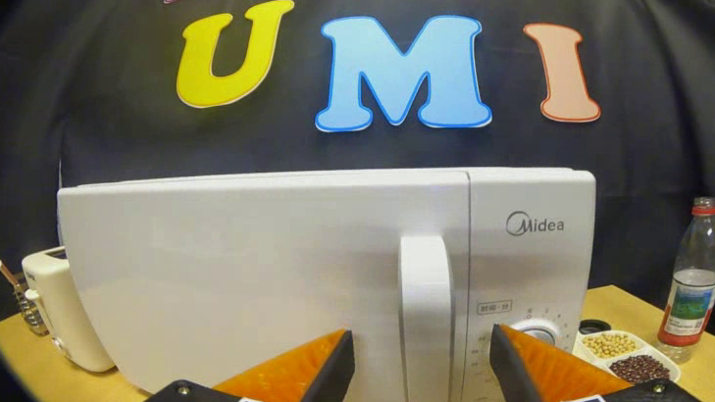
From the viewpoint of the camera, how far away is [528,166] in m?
0.555

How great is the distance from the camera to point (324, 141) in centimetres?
59.9

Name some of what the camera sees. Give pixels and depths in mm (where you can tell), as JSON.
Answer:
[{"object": "water bottle", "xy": [692, 282]}, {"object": "white microwave", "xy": [327, 292], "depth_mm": 145}]

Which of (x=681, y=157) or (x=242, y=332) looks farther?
(x=681, y=157)

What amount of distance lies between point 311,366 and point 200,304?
0.089m

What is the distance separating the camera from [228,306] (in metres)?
0.156

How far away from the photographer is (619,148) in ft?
1.749

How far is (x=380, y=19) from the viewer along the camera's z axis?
0.591m

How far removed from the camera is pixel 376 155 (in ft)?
1.926

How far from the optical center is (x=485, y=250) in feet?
0.436

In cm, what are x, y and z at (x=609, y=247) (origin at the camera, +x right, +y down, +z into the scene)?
(53.6, 11.8, 53.2)

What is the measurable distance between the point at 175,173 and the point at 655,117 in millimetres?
1111

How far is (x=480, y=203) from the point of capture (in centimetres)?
13.1

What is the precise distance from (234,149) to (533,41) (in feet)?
2.284

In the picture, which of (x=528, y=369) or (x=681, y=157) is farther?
(x=681, y=157)

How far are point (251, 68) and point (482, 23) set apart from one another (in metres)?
0.514

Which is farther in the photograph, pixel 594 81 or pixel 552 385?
pixel 594 81

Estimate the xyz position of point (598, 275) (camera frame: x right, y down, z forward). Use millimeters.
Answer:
(511, 188, 534)
